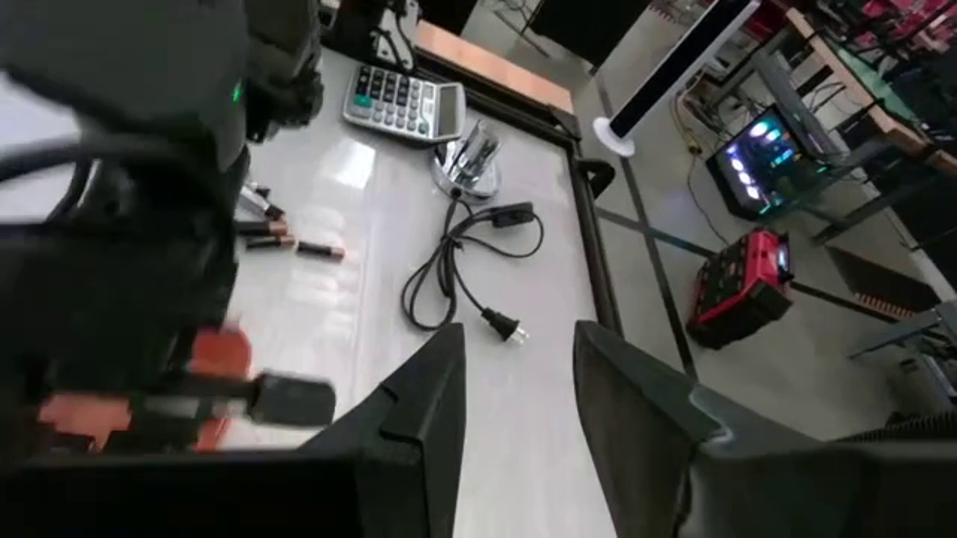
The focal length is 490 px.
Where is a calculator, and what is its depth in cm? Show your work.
Location: (399, 102)
Edge pixels: (346, 94), (464, 118)
Size in pixels = sqrt((464 - 346)^2 + (118 - 94)^2) = 120 px
Physical size: about 14.5 cm
Depth = focal length * physical size / size in pixels = 490 * 14.5 / 120 = 59.2 cm
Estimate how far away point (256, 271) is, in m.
0.420
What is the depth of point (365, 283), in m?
0.465
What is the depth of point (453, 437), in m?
0.081
